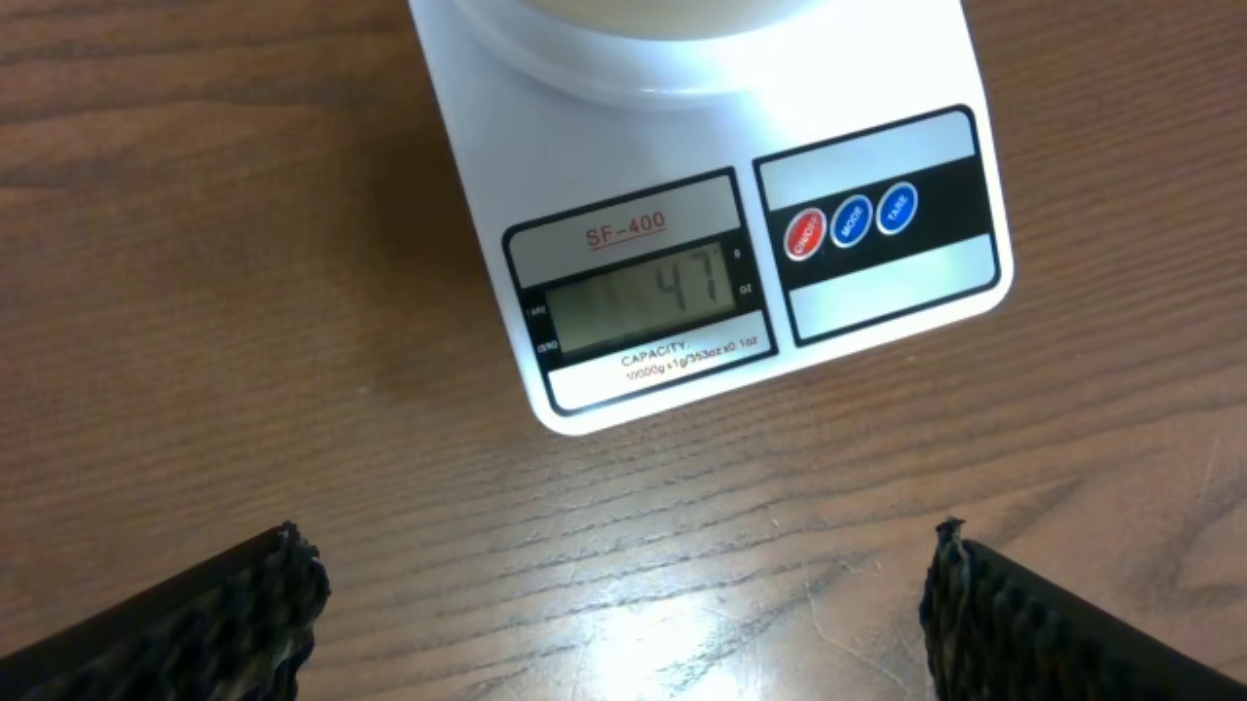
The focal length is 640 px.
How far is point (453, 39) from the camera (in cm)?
16.3
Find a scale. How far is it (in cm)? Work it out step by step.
Position in the image: (733, 185)
Edge pixels: (476, 223), (979, 76)
Apparent size = √((979 − 476)² + (223 − 76)²) = 524 px
Real size ≈ 14.7 cm
Distance = focal length × real size ÷ apparent size = 640 × 14.7 ÷ 524 = 18.0 cm
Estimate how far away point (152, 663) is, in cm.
6.4
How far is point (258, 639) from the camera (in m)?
0.081
